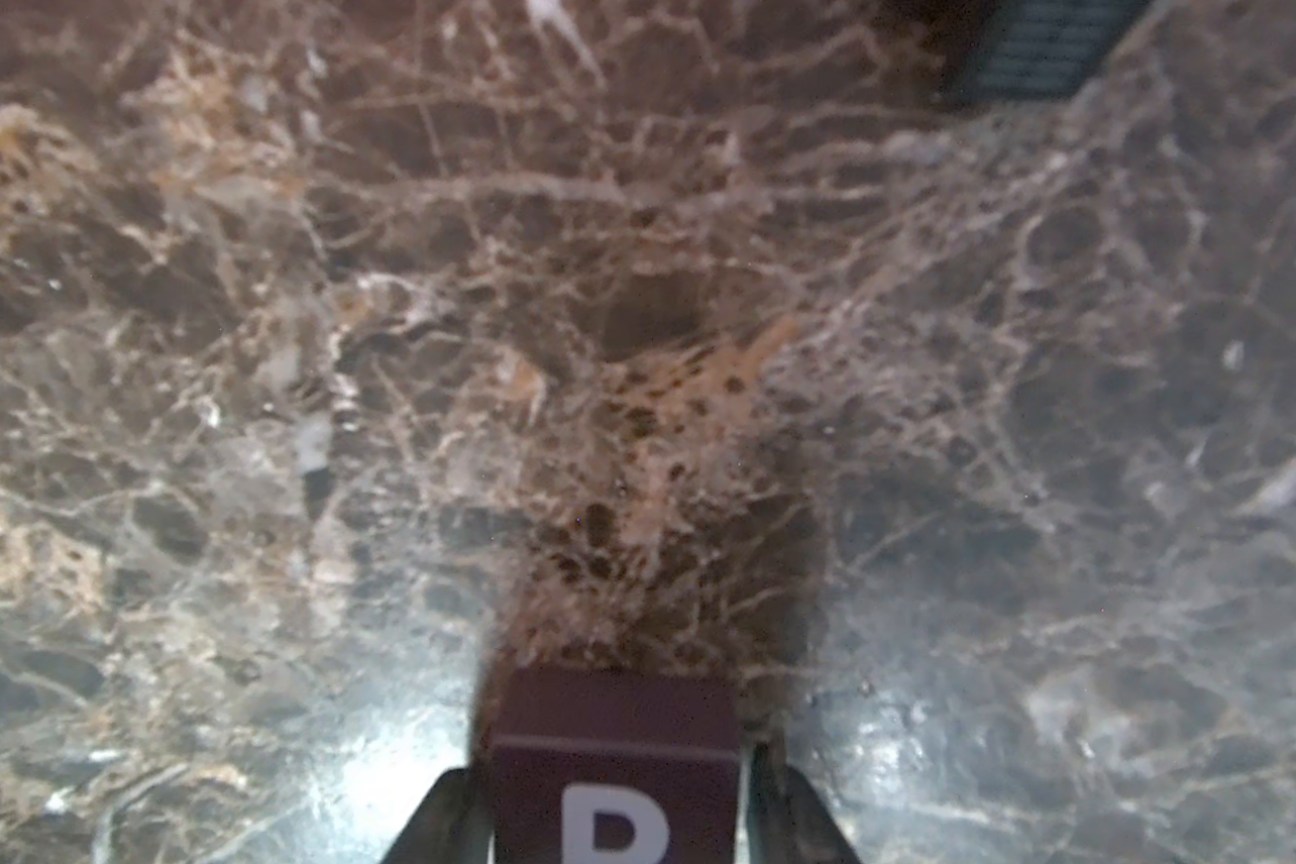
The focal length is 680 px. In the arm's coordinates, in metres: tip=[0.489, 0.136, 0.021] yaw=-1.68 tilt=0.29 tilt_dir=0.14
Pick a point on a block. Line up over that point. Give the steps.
Block: at (613, 752)
Going straight down, the gripper lands at: (618, 805)
Offset right in the picture ≈ 0.000 m
Offset up in the picture ≈ 0.016 m
Picture right, in the arm's axes = (cos(yaw), sin(yaw)) = (cos(-1.68), sin(-1.68)) = (-0.109, -0.994)
Picture up, in the arm's axes = (-sin(yaw), cos(yaw)) = (0.994, -0.109)
Move = offset right · picture right + offset up · picture up = 0.000 · (-0.109, -0.994) + 0.016 · (0.994, -0.109) = (0.016, -0.002) m
Goal = tip + move = (0.489, 0.136) + (0.016, -0.002) = (0.505, 0.134) m
Length of the move = √(0.016² + (-0.002)²) = 0.016 m
Lined up already (within 0.02 m)? 0.016 < 0.02, so yes
